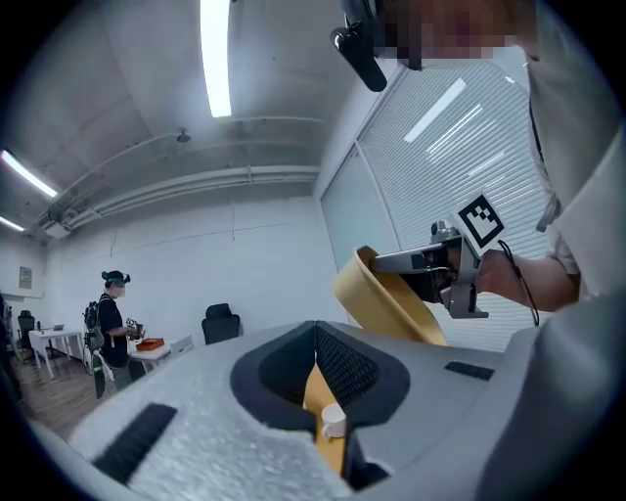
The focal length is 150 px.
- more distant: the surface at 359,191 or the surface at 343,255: The surface at 343,255.
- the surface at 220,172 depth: 1.6m.
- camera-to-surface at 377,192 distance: 1.1m.
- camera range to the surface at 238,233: 2.1m.
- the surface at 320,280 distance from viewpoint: 2.1m.
